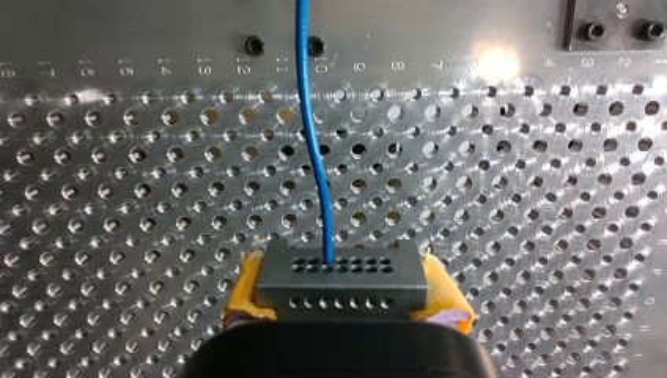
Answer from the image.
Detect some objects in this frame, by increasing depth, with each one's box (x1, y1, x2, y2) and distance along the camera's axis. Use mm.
- black screw: [308, 36, 326, 57]; 241 mm
- black screw: [579, 20, 606, 41]; 241 mm
- black screw: [244, 36, 266, 57]; 242 mm

